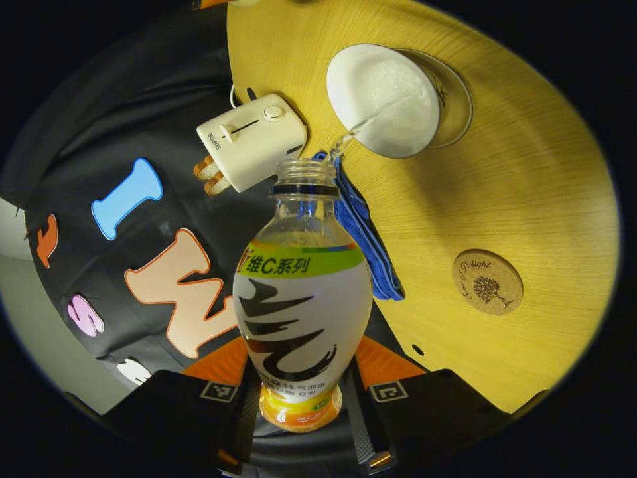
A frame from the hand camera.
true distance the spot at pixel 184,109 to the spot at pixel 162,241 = 0.485m
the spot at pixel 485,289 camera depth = 0.198m
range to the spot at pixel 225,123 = 0.275m
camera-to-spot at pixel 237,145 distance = 0.292m
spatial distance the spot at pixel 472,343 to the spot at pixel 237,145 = 0.561m
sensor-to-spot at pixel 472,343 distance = 0.263m
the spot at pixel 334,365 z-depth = 0.083m
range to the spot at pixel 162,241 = 0.507m
